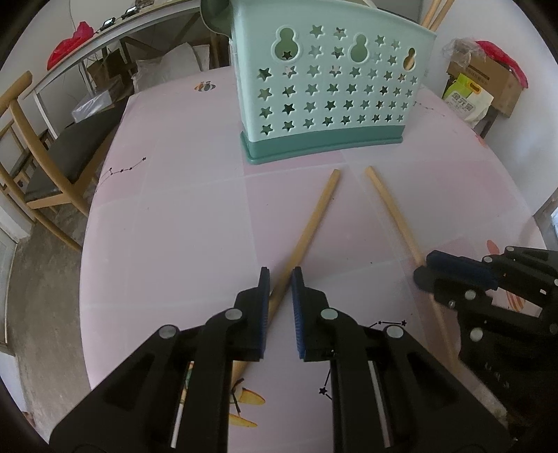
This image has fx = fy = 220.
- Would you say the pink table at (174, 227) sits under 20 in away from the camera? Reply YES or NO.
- YES
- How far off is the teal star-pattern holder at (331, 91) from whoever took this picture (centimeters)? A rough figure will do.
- I'd estimate 15 cm.
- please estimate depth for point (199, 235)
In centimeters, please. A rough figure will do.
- Close to 15 cm.
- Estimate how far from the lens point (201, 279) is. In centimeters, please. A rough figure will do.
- Roughly 13 cm from the viewpoint.
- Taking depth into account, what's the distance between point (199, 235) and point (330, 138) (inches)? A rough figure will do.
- Best guess: 6 in.
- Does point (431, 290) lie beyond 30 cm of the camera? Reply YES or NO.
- NO
